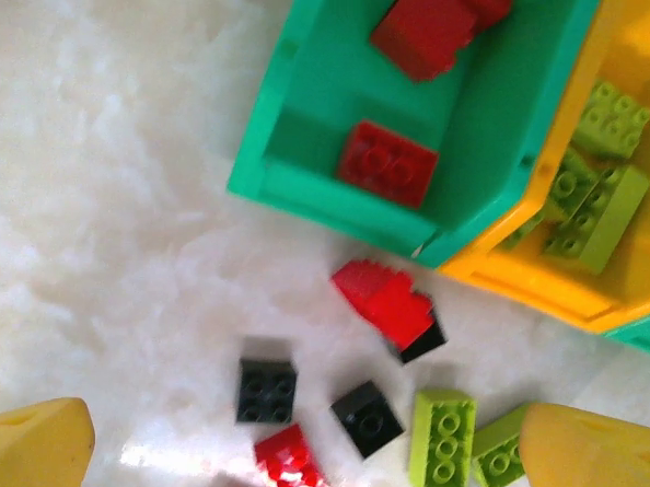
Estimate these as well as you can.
In the camera image, if the gripper moves a little to the right, is it moving away from or toward the long lime brick at 444,413?
=> Toward
Which side of the long lime brick at 444,413 do I put my fingers on to slide it farther from the gripper, left or right, in the camera view?
=> Left
